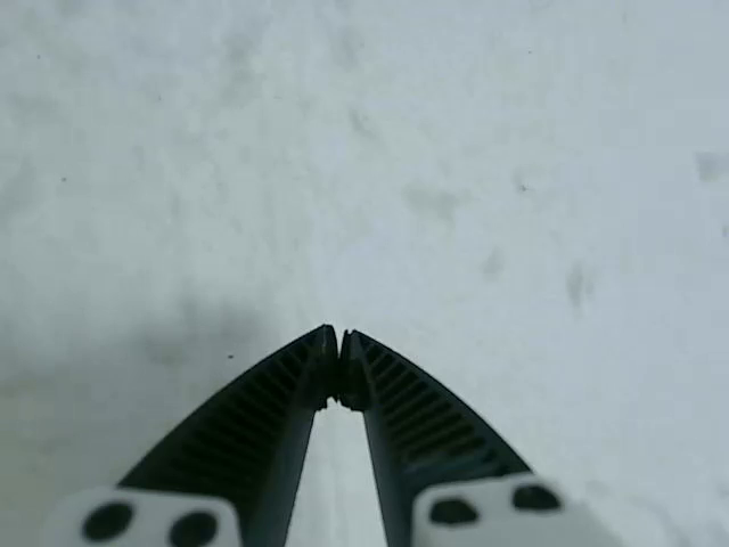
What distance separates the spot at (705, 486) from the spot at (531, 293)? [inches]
roughly 3.5 inches

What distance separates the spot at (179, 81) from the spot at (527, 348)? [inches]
roughly 4.8 inches

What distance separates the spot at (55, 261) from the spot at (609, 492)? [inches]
roughly 6.5 inches

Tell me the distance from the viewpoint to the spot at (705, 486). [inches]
roughly 6.6 inches

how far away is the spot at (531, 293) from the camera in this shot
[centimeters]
roughly 15.8 centimeters

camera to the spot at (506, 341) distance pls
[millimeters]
roughly 153 millimeters

